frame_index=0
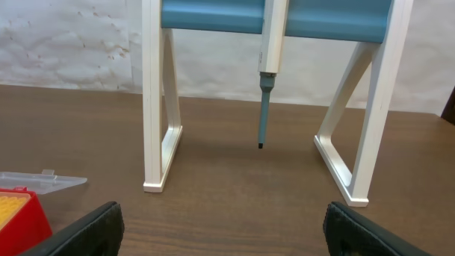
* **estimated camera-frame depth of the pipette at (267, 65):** 28.0 cm
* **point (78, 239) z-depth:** 7.3 cm
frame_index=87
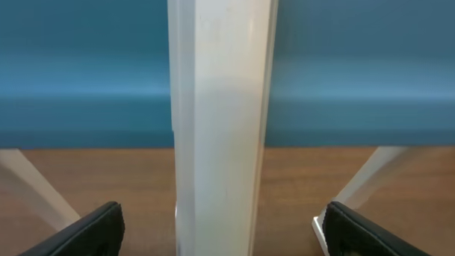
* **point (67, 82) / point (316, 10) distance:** 8.2 cm
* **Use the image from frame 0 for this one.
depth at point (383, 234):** 6.8 cm
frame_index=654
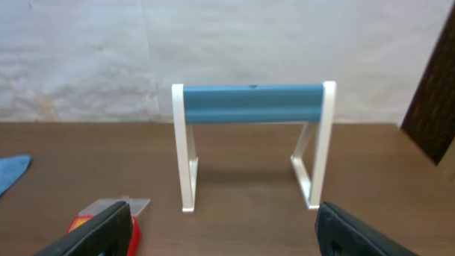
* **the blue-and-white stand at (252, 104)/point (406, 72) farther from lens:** Point (406, 72)
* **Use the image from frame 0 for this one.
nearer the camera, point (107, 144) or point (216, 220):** Point (216, 220)
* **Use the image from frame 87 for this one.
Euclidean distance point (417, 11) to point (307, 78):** 4.2 cm
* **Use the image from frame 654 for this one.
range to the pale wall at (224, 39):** 67.8 cm
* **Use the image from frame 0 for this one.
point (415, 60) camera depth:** 58.8 cm
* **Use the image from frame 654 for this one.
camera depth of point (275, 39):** 67.6 cm
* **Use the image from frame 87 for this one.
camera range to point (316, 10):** 7.8 cm
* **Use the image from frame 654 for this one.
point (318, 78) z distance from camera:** 74.0 cm
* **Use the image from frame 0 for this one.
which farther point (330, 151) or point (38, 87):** Point (38, 87)
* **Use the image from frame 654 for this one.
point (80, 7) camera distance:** 63.2 cm
